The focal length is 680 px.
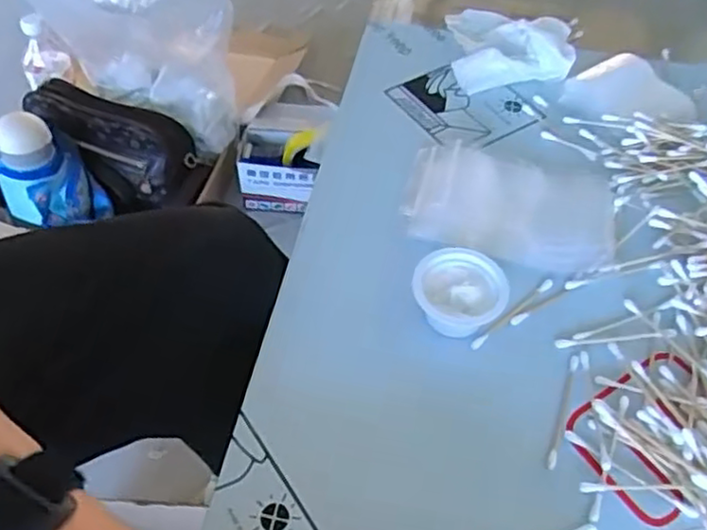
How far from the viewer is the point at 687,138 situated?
1.584ft

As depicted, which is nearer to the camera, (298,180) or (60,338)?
(60,338)

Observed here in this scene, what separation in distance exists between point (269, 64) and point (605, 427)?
3.495 ft

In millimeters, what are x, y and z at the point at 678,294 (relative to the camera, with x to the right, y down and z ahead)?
(197, 18, 408)

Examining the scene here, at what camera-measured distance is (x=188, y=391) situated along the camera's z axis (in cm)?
45.5

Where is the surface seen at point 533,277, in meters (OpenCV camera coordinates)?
(0.113, 0.008, 0.423)

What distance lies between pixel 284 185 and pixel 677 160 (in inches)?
25.23

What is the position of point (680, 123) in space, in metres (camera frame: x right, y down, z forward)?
(0.239, -0.104, 0.491)

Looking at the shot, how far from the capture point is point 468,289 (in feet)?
1.279

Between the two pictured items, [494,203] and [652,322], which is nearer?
[652,322]

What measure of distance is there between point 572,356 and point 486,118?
0.211 m

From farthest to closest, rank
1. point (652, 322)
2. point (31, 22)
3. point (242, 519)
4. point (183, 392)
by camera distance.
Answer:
point (31, 22) → point (183, 392) → point (652, 322) → point (242, 519)

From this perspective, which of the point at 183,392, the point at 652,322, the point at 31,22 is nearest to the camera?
the point at 652,322

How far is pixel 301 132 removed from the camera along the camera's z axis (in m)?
1.038

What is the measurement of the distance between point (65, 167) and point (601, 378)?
0.775 m

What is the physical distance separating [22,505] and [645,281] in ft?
1.171

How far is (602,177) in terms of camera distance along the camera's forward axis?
471 millimetres

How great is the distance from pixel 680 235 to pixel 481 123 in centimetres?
16.6

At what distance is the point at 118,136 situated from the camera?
3.169ft

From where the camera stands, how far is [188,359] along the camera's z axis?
0.452 metres

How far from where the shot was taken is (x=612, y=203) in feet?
1.499

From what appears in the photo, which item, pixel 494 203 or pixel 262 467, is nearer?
pixel 262 467

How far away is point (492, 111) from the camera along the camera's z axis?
1.728 feet
